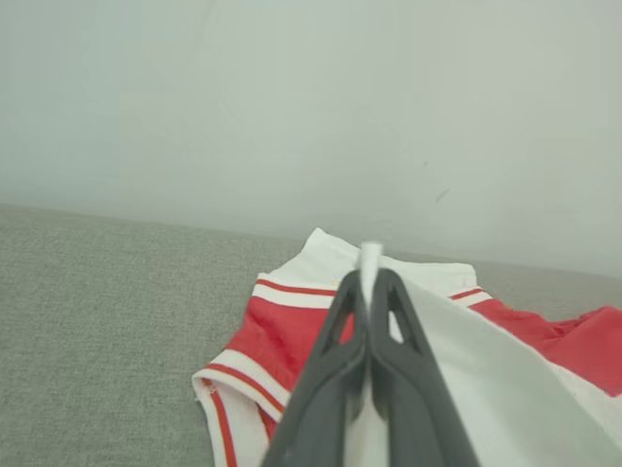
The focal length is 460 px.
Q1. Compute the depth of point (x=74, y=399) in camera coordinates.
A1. 8 inches.

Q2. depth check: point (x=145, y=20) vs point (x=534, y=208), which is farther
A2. Point (x=534, y=208).

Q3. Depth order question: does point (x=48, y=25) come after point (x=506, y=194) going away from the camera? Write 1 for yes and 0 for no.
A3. 0

